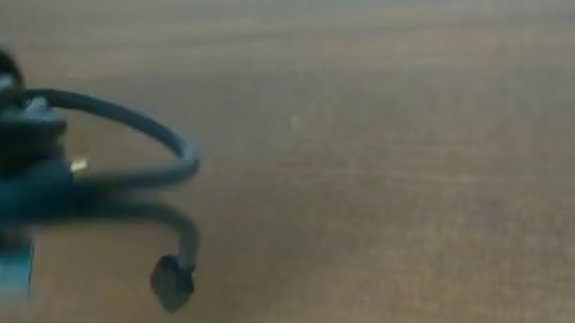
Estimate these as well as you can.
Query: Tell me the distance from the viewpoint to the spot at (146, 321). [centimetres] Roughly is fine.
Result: 43 centimetres
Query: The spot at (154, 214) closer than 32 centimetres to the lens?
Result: No
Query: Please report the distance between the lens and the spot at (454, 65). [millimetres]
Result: 478 millimetres
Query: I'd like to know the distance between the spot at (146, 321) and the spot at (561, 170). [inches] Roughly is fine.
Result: 11 inches
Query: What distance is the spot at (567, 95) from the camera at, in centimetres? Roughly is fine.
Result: 44 centimetres
